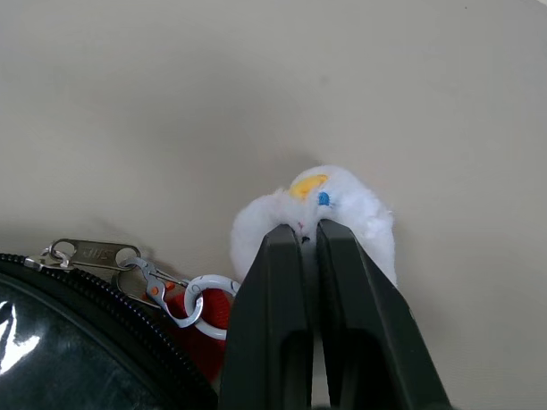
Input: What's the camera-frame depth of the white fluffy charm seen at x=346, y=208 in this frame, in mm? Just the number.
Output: 97
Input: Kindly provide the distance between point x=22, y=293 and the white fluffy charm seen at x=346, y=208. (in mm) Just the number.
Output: 90
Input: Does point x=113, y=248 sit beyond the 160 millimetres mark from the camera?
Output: no
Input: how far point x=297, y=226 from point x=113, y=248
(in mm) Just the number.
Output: 71
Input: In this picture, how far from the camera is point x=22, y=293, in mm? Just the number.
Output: 93
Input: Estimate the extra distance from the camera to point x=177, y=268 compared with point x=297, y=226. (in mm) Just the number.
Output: 33
